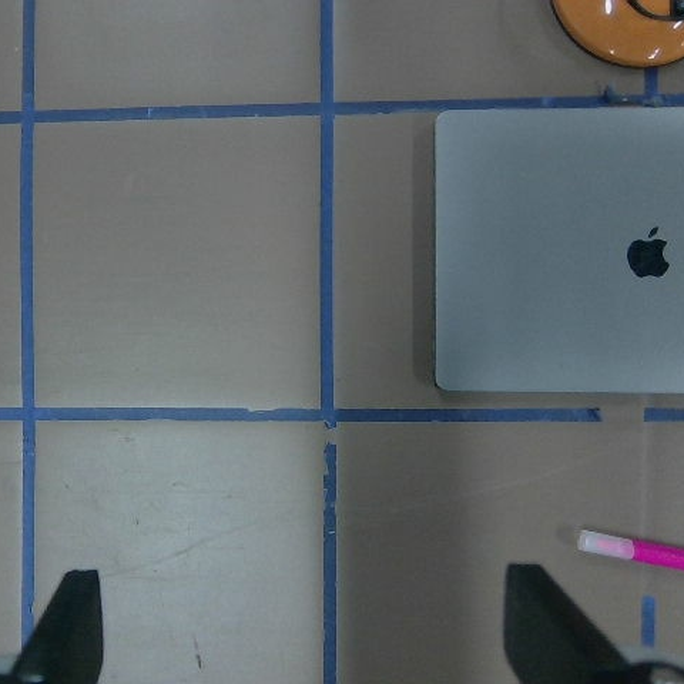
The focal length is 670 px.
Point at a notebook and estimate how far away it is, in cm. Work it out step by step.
Location: (567, 207)
Edges: (567, 110), (567, 391)
Size in pixels = 391 − 110 = 281 px
Real size ≈ 20.3 cm
Distance from the camera = focal length × real size / size in pixels = 670 × 20.3 / 281 = 48.4 cm
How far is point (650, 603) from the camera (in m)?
0.506
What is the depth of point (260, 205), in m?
0.500
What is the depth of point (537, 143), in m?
0.479
